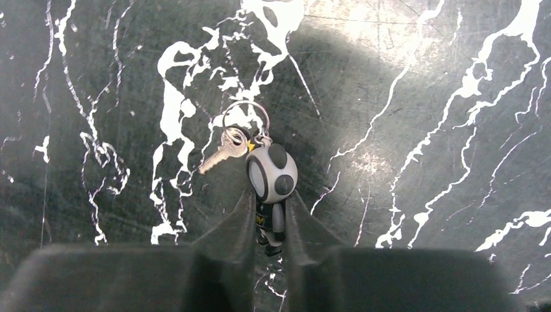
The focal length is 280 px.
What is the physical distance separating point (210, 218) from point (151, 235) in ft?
0.138

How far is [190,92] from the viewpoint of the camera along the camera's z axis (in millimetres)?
140

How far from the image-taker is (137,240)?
17.7 cm

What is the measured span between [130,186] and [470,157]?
18.2 centimetres

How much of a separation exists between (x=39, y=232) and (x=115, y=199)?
6.7 cm

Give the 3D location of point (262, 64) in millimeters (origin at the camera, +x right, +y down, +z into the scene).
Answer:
(-6, -44, 131)

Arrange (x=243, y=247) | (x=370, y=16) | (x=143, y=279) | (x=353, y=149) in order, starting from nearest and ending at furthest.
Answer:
(x=143, y=279) → (x=243, y=247) → (x=370, y=16) → (x=353, y=149)

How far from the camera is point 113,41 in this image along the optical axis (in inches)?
5.31

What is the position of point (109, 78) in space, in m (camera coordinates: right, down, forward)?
(-0.084, -0.041, 0.142)

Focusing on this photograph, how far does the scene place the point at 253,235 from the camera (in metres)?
0.088

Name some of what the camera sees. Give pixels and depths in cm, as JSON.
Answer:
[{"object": "key", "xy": [224, 151], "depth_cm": 14.9}, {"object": "counter", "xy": [422, 162], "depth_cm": 13.9}]

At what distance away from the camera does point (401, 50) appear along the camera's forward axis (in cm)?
12.3

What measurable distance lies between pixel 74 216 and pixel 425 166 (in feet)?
0.682

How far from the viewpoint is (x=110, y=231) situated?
17.7 cm

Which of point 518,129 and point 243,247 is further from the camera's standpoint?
point 518,129

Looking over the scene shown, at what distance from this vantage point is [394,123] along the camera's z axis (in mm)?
134

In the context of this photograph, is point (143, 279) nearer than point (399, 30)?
Yes

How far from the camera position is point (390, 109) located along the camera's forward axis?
0.434 ft
